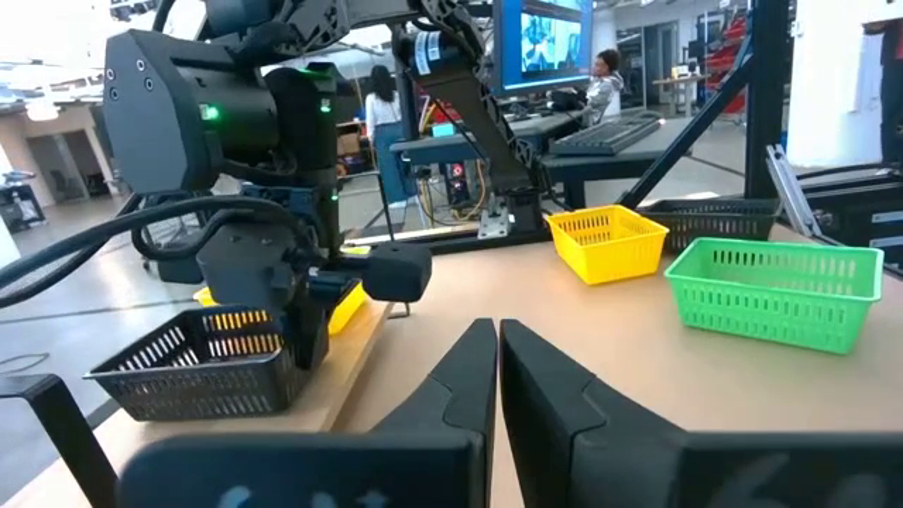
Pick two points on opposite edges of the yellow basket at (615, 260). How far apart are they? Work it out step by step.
True size: about 16.3 cm
Edges: (558, 252), (666, 233)
Apparent size = sqrt((666 - 558)^2 + (252 - 233)^2) = 110 px
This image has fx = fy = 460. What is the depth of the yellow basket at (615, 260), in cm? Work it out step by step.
Distance = focal length * true size / apparent size = 460 * 16.3 / 110 = 68.2 cm
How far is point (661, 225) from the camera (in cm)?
73.3
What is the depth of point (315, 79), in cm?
28.9
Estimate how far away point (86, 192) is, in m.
4.401
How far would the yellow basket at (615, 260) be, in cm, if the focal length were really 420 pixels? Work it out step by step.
Distance = focal length * true size / apparent size = 420 * 16.3 / 110 = 62.2 cm
